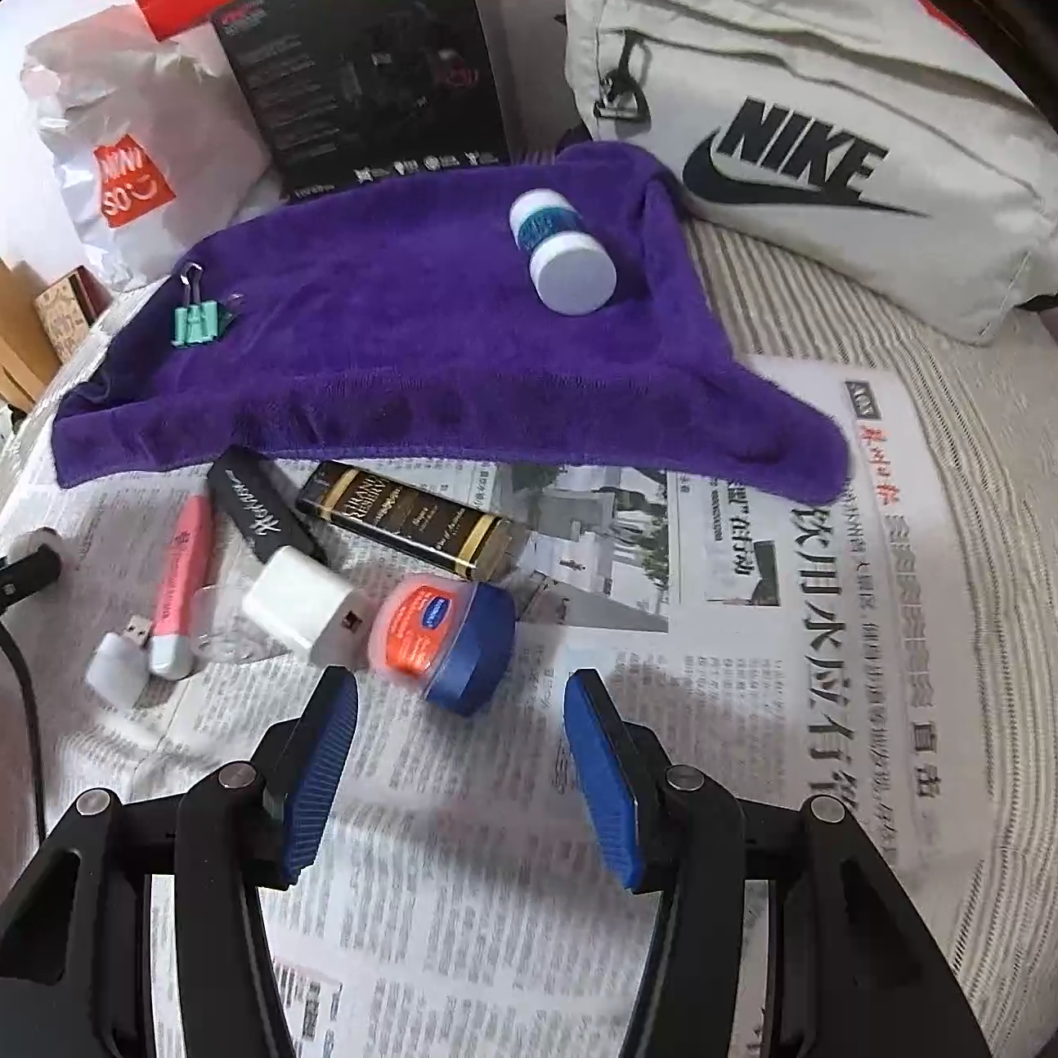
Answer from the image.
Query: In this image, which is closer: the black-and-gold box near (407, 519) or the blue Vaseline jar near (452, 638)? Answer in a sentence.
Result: Of the black-and-gold box near (407, 519) and the blue Vaseline jar near (452, 638), the camera is closer to the blue Vaseline jar.
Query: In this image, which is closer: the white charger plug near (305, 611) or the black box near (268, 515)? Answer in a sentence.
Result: Of the white charger plug near (305, 611) and the black box near (268, 515), the camera is closer to the white charger plug.
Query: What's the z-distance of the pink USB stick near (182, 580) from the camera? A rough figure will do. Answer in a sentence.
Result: Relative to the camera, the pink USB stick near (182, 580) sits at a depth of 171 mm.
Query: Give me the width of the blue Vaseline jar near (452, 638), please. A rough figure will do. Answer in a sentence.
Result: The span of the blue Vaseline jar near (452, 638) from edge to edge is 38 mm.
